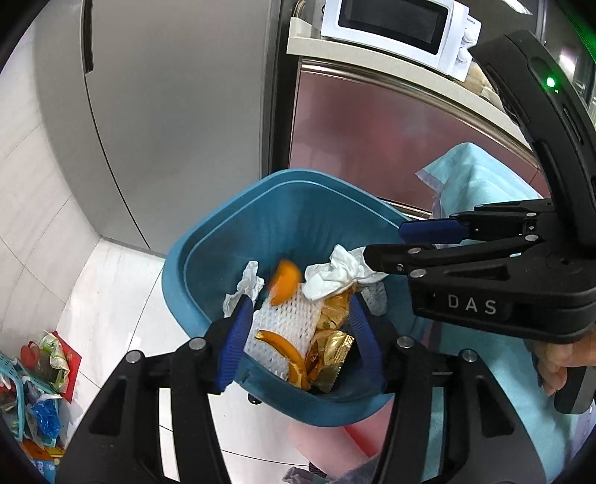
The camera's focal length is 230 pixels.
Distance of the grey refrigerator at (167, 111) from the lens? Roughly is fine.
40 centimetres
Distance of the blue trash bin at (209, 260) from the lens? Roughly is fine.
20 centimetres
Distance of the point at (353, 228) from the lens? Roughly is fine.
26 centimetres
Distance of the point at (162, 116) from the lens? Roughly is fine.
41 centimetres
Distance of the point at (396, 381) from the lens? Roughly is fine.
6 centimetres
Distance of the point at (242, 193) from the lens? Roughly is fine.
22 centimetres
